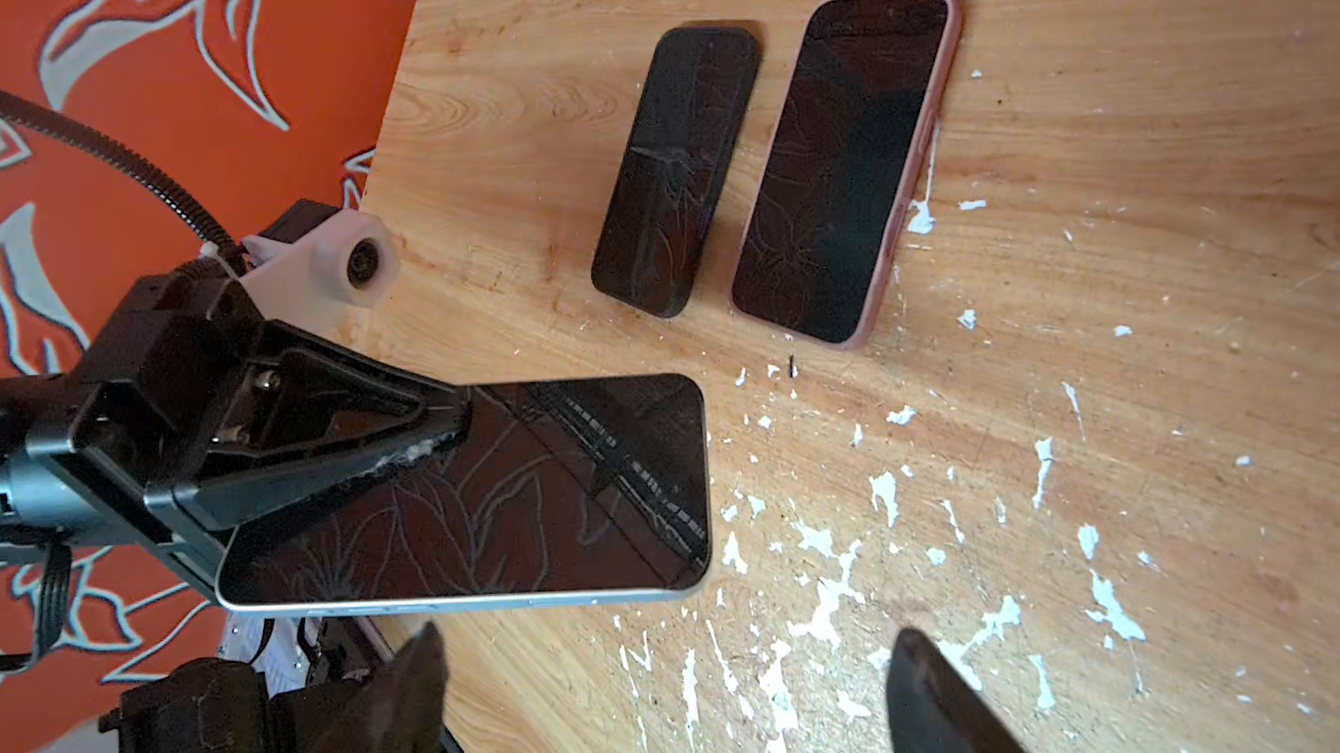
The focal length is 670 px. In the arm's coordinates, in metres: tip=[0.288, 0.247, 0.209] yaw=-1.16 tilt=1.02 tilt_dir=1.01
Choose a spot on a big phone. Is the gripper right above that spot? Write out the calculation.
Big phone: at (557, 511)
Spot straight below the gripper: (1038, 572)
Error right in the image ≈ -0.095 m
Error up in the image ≈ 0.020 m
Image right, in the arm's axes = (cos(yaw), sin(yaw)) = (cos(-1.16), sin(-1.16)) = (0.399, -0.917)
Image up, in the arm's axes = (-sin(yaw), cos(yaw)) = (0.917, 0.399)
Move = error right * image right + error up * image up = -0.095 * (0.399, -0.917) + 0.020 * (0.917, 0.399) = (-0.020, 0.095) m
New position = tip + move = (0.288, 0.247) + (-0.020, 0.095) = (0.268, 0.342) m
Length of the move = sqrt((-0.020)^2 + 0.095^2) = 0.097 m
Lined up (within 0.02 m)? 0.097 >= 0.02, so no
